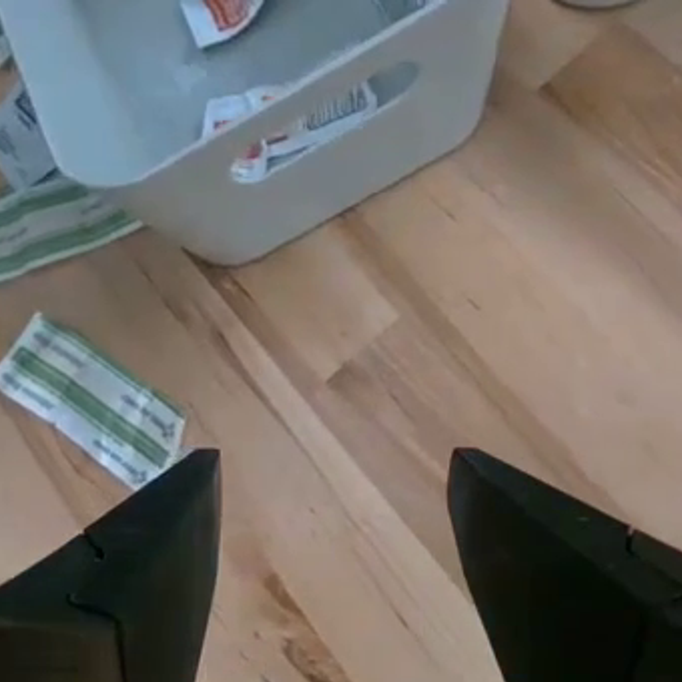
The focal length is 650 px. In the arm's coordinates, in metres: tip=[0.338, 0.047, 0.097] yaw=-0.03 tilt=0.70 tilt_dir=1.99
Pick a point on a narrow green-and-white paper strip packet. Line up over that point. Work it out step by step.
Narrow green-and-white paper strip packet: pixel (55, 374)
Where the gripper would land: (431, 498)
Error right in the image ≈ -0.137 m
Error up in the image ≈ 0.048 m
Image right, in the arm's axes = (cos(yaw), sin(yaw)) = (cos(-0.03), sin(-0.03)) = (1.000, -0.030)
Image up, in the arm's axes = (-sin(yaw), cos(yaw)) = (0.030, 1.000)
Move = error right * image right + error up * image up = -0.137 * (1.000, -0.030) + 0.048 * (0.030, 1.000) = (-0.136, 0.052) m
Goal = tip + move = (0.338, 0.047) + (-0.136, 0.052) = (0.202, 0.099) m
Length of the move = sqrt((-0.136)^2 + 0.052^2) = 0.146 m
Already lined up (within 0.02 m)? 0.146 >= 0.02, so no
